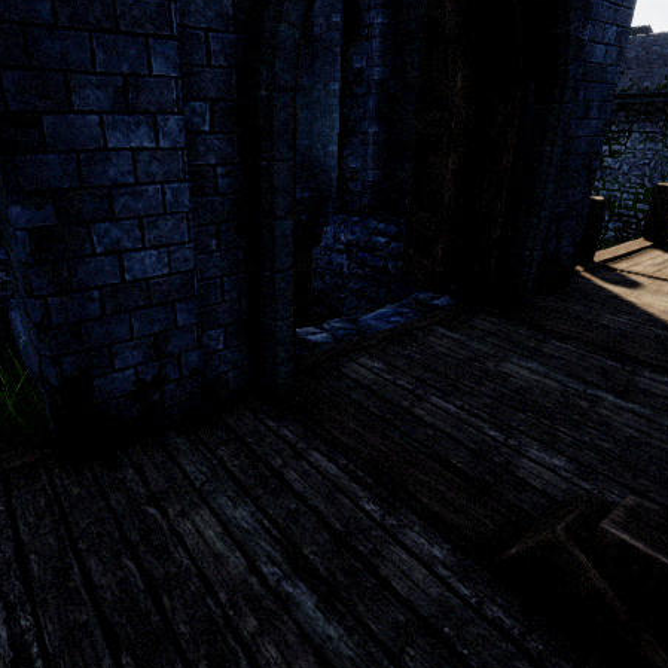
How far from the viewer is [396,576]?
235cm

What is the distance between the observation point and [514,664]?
6.64ft

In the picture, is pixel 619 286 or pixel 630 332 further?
pixel 619 286

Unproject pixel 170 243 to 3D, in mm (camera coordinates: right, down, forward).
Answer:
(-1016, -564, 2847)

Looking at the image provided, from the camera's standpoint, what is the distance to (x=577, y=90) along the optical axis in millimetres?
5235

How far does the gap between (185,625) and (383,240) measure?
6.31m

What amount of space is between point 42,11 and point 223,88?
1.00 meters

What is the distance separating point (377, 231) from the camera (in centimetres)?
773

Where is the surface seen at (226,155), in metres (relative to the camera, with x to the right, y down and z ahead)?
(-0.69, -1.14, 2.94)

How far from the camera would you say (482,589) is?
2.32m

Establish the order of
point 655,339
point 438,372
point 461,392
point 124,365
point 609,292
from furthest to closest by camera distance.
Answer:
point 609,292 → point 655,339 → point 438,372 → point 461,392 → point 124,365

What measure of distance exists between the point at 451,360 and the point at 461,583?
2369mm

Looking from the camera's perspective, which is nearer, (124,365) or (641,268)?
(124,365)

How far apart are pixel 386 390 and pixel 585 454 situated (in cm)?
142

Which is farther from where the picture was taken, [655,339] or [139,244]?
[655,339]

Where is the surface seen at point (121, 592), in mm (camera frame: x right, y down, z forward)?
(-988, 1192, 2165)

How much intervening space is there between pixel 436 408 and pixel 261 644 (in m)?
2.15

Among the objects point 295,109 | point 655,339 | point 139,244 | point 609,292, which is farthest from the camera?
point 609,292

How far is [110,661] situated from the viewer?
1.90 meters

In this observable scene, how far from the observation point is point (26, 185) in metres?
2.25

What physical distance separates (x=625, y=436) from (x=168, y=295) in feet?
10.7

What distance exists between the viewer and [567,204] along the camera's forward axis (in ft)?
19.4

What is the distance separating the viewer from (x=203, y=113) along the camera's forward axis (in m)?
2.76
